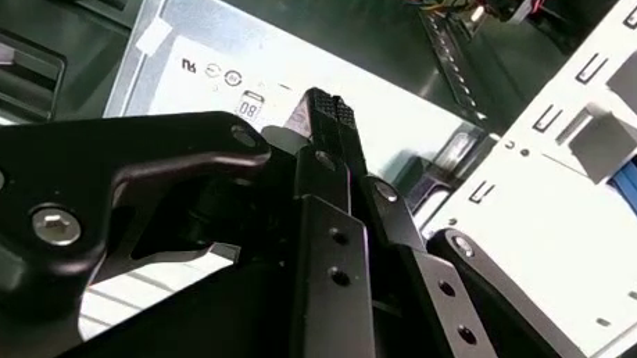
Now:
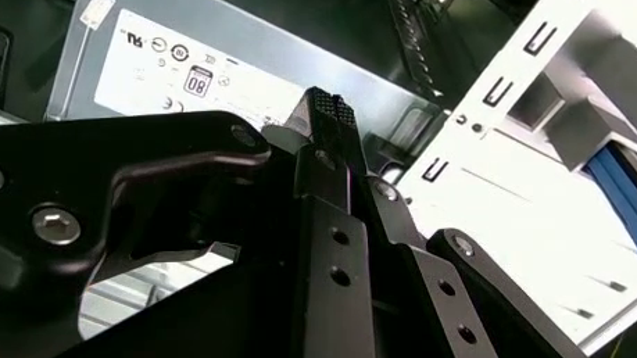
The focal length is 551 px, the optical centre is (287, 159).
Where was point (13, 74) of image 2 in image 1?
[62, 96]
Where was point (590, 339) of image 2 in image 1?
[607, 347]
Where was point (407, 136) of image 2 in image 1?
[452, 159]
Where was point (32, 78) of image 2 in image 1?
[75, 98]
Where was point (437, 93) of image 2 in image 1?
[481, 116]
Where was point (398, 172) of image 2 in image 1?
[445, 194]
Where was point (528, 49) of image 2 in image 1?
[579, 78]
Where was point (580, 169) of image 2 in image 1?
[606, 183]
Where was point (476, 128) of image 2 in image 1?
[524, 153]
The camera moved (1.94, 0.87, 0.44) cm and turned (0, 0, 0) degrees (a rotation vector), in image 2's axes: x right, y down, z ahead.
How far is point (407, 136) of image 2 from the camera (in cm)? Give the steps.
In image 1: (452, 159)
Lens distortion: small
Without the rotation = (452, 159) rotated by (0, 0, 0) degrees = (452, 159)
Shift in x = 452 − 407 = 45 px
Pixels from centre = 452 − 287 = 165 px
Depth = (focal length × move right − pixels from centre × move ahead) / shift = (551 × 1.94 − 165 × 0.44) / 45 = (1068.94 − 72.6) / 45 = 996.34 / 45 = 22.1 cm
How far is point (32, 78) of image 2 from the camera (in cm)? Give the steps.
In image 1: (75, 98)
Lens distortion: small
Without the rotation = (75, 98) rotated by (0, 0, 0) degrees = (75, 98)
Shift in x = 75 − 32 = 43 px
Pixels from centre = 75 − 287 = -212 px
Depth = (focal length × move right − pixels from centre × move ahead) / shift = (551 × 1.94 − (-212) × 0.44) / 43 = (1068.94 − (-93.28)) / 43 = 1162.22 / 43 = 27.0 cm
